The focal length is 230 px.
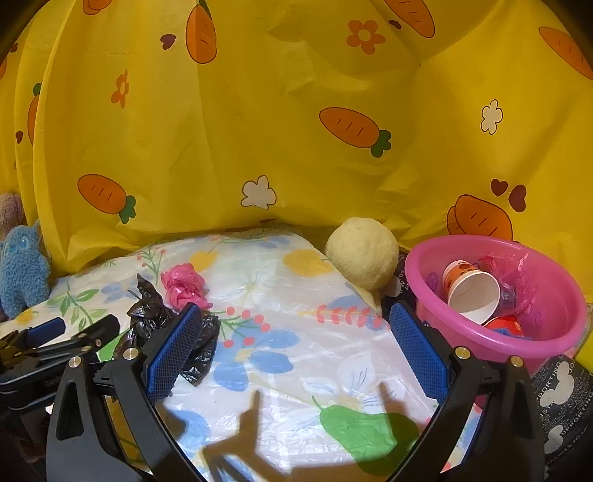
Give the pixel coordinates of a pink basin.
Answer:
[519,345]

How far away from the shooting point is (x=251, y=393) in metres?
0.17

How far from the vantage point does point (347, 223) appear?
1.388ft

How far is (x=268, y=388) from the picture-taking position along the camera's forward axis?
0.17 metres

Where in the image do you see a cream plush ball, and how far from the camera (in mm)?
(360, 255), 376 mm

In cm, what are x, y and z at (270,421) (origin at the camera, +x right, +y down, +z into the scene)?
(-2.0, 14.3, 14.2)

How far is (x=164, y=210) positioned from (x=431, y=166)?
573mm

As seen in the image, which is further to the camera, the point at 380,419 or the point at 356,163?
the point at 356,163

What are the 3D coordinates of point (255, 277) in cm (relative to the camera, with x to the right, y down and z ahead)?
(-5.5, 4.9, 32.2)

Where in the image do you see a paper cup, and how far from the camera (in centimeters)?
(470, 293), 20.4 centimeters

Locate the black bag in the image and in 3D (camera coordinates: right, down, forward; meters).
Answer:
(148,312), at (-0.143, 0.068, 0.184)

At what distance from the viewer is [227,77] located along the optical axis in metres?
0.29

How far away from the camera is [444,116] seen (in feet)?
1.17

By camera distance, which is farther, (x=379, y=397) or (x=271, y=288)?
(x=271, y=288)

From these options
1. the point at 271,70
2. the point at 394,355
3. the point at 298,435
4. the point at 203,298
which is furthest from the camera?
the point at 271,70

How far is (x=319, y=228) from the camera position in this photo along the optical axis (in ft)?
1.58

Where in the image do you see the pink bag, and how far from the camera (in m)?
(182, 286), 0.263 m

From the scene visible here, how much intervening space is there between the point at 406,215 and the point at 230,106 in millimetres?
459

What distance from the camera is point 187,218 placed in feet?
1.32

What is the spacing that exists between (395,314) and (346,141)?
1.436 ft

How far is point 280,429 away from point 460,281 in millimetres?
229

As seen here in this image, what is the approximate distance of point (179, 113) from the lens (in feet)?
0.93
